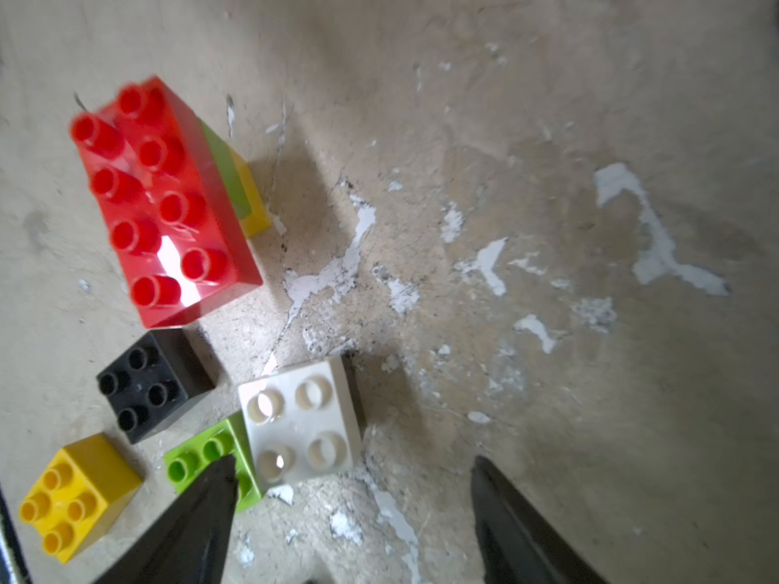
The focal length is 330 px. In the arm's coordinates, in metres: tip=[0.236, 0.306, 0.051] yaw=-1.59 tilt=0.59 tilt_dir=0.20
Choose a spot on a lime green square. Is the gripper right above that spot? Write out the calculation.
Lime green square: at (224, 439)
Where the gripper would land: (351, 468)
Gap right in the picture ≈ -0.052 m
Gap up in the picture ≈ 0.001 m
Picture right, in the arm's axes = (cos(yaw), sin(yaw)) = (cos(-1.59), sin(-1.59)) = (-0.019, -1.000)
Picture up, in the arm's axes = (-sin(yaw), cos(yaw)) = (1.000, -0.019)
Move = gap right × picture right + gap up × picture up = -0.052 × (-0.019, -1.000) + 0.001 × (1.000, -0.019) = (0.002, 0.052) m
Target = tip + move = (0.236, 0.306) + (0.002, 0.052) = (0.238, 0.358) m
Distance to move = √(0.002² + 0.052²) = 0.052 m
Lined up (within 0.02 m)? 0.052 ≥ 0.02, so no
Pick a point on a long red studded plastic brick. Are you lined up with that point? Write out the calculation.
Long red studded plastic brick: at (178, 244)
Where the gripper would land: (351, 468)
Gap right in the picture ≈ -0.047 m
Gap up in the picture ≈ 0.062 m
Picture right, in the arm's axes = (cos(yaw), sin(yaw)) = (cos(-1.59), sin(-1.59)) = (-0.019, -1.000)
Picture up, in the arm's axes = (-sin(yaw), cos(yaw)) = (1.000, -0.019)
Move = gap right × picture right + gap up × picture up = -0.047 × (-0.019, -1.000) + 0.062 × (1.000, -0.019) = (0.063, 0.046) m
Target = tip + move = (0.236, 0.306) + (0.063, 0.046) = (0.299, 0.352) m
Distance to move = √(0.063² + 0.046²) = 0.078 m
Lined up (within 0.02 m)? 0.078 ≥ 0.02, so no
